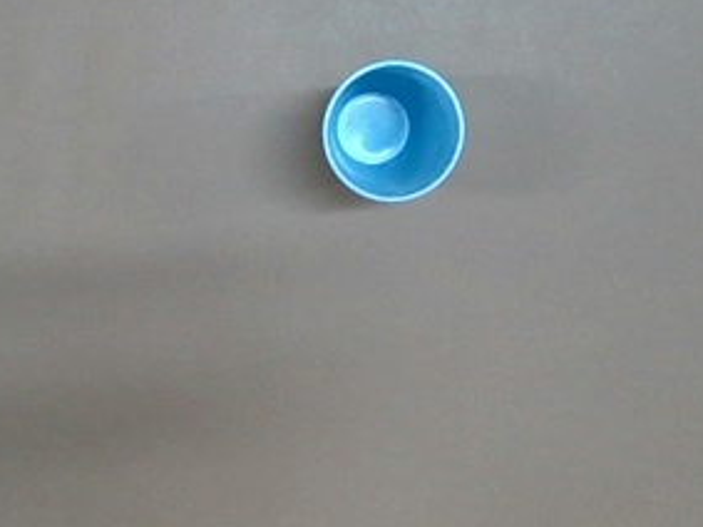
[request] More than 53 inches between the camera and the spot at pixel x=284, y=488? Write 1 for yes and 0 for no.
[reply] 0
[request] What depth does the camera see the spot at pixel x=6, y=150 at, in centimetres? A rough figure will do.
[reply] Roughly 62 centimetres.
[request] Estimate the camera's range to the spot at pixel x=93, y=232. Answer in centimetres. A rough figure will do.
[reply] The depth is 64 centimetres.
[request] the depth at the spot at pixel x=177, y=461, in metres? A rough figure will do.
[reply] The depth is 0.67 metres.
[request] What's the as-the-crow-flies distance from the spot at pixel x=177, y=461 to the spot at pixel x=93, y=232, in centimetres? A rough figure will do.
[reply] Around 17 centimetres, point to point.
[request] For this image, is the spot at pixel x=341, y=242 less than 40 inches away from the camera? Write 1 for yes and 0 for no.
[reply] 1
